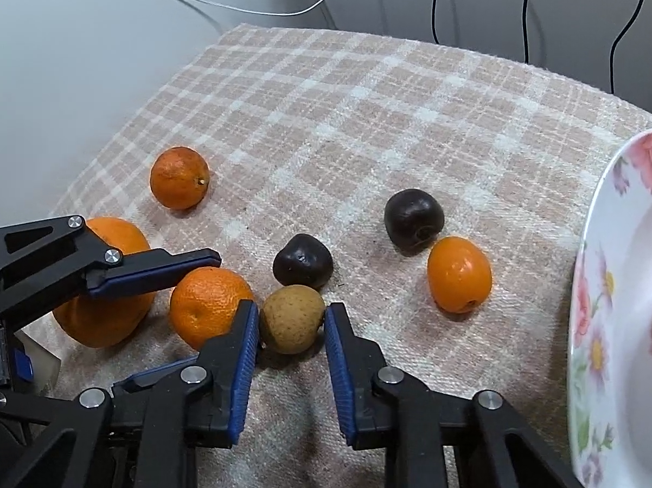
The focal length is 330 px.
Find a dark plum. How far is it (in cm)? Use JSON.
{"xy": [303, 260], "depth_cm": 13.2}
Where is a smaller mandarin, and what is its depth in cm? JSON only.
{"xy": [179, 179], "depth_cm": 18.8}
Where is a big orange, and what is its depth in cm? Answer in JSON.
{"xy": [106, 296], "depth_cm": 12.4}
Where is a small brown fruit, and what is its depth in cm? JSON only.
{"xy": [292, 319], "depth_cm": 11.6}
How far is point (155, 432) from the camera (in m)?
0.056
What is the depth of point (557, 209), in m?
0.110
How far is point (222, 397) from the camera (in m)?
0.073
